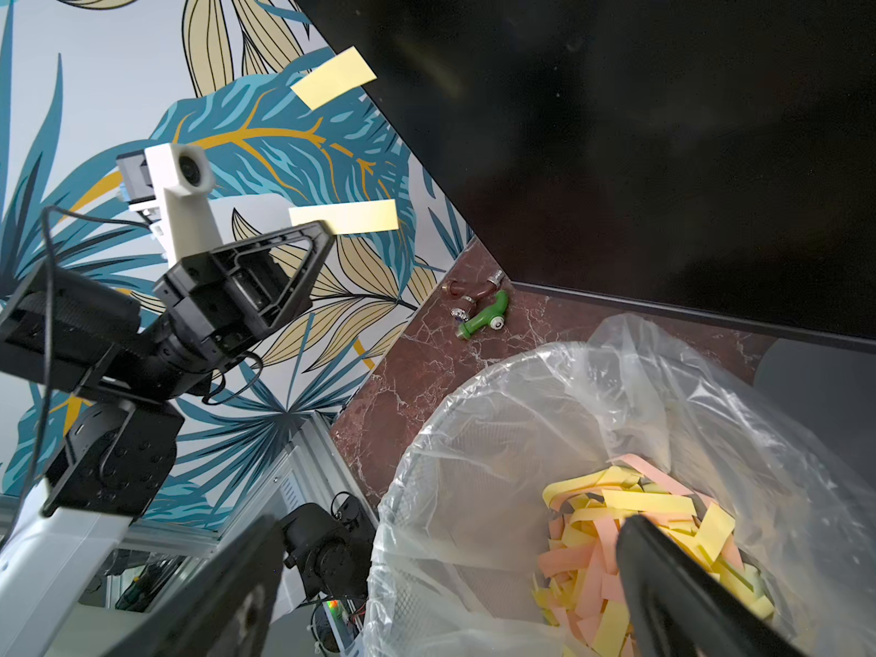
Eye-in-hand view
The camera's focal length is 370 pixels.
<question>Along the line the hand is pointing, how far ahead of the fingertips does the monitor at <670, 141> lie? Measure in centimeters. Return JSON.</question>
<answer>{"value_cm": 12.6}</answer>
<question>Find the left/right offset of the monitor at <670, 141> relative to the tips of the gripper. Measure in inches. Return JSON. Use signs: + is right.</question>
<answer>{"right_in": 4.0}</answer>
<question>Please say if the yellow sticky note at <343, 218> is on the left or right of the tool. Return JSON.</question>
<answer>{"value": "left"}</answer>
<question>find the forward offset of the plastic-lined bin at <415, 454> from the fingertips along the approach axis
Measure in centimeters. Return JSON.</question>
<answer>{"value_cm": 12.2}</answer>
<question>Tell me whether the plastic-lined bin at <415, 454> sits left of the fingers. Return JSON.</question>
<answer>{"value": true}</answer>
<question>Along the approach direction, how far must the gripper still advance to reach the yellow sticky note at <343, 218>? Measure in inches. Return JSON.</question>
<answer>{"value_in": 7.6}</answer>
